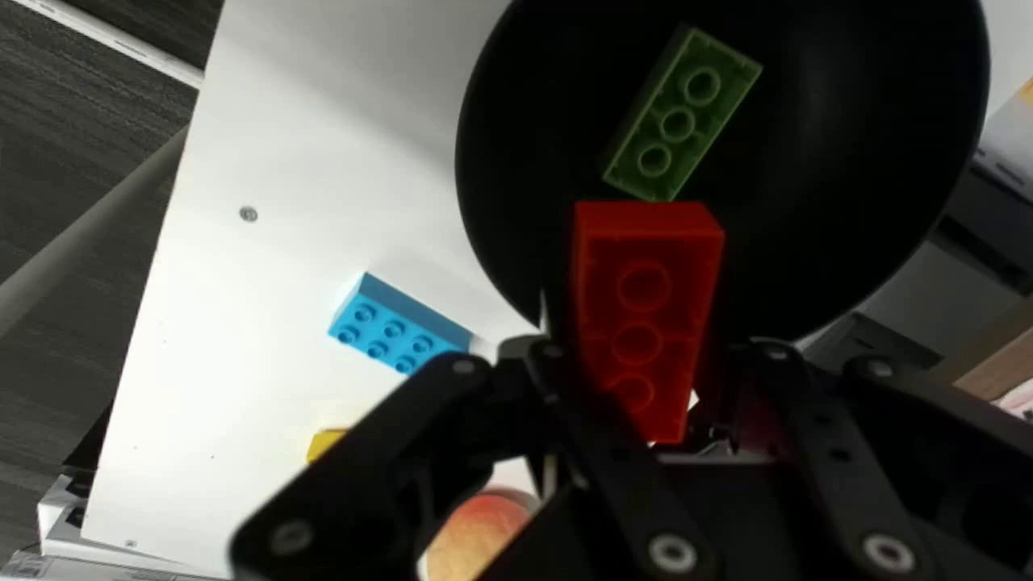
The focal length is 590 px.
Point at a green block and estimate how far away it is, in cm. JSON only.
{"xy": [704, 75], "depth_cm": 21.7}
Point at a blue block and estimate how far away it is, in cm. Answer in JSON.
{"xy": [389, 325], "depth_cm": 29.4}
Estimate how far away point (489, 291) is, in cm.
30.6
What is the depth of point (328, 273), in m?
0.299
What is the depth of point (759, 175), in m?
0.258
